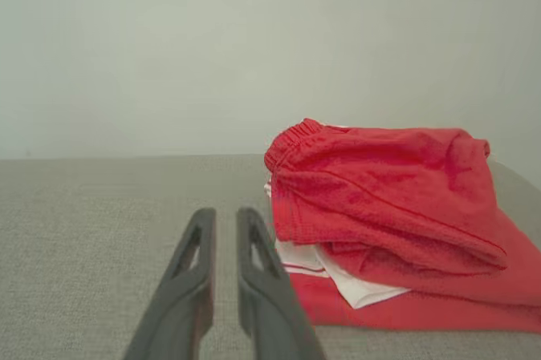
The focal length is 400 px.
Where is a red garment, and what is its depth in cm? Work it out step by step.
Position in the image: (383, 192)
Endpoints: (420, 329), (433, 129)
Span in the image = √((433 - 420)² + (329 - 129)²) = 200 px
Physical span ≈ 13.5 cm
Depth = focal length × physical span / span in the image = 400 × 13.5 / 200 = 27.0 cm
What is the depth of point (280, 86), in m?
0.585
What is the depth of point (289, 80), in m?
0.580
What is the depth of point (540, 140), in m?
0.632
